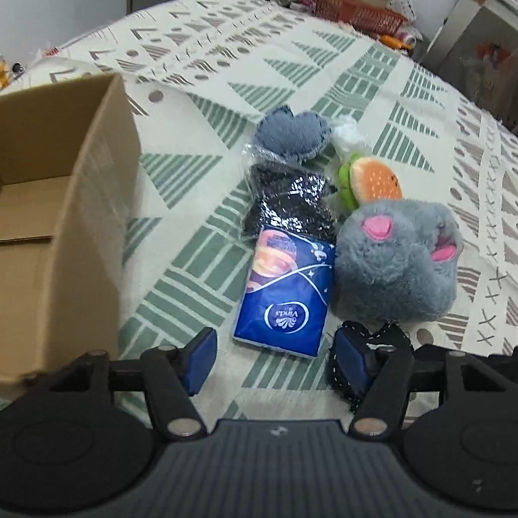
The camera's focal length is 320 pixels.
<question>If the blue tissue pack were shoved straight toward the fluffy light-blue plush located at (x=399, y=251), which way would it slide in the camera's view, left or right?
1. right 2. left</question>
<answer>1. right</answer>
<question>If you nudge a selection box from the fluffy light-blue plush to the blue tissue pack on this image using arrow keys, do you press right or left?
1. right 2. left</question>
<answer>2. left</answer>
